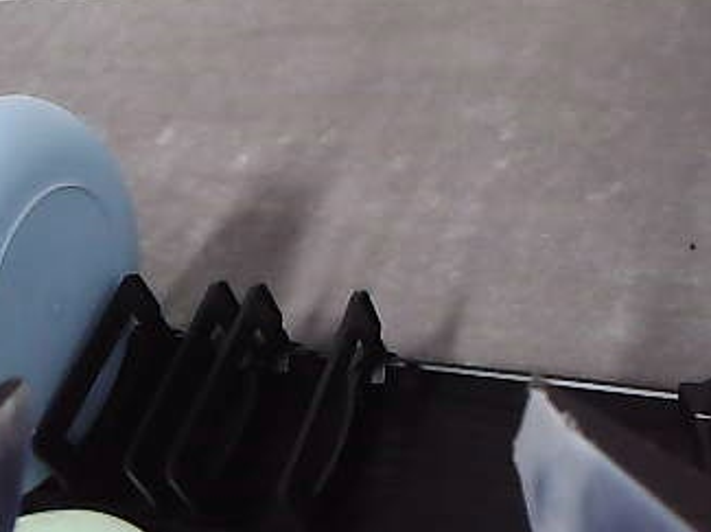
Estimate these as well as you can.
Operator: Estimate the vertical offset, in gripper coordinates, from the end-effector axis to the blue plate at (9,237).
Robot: Shift 8.5 centimeters down.
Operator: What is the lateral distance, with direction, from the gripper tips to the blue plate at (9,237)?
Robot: My estimate is 11.0 centimeters to the left.
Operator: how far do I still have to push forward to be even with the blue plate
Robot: Approximately 26.2 centimeters.
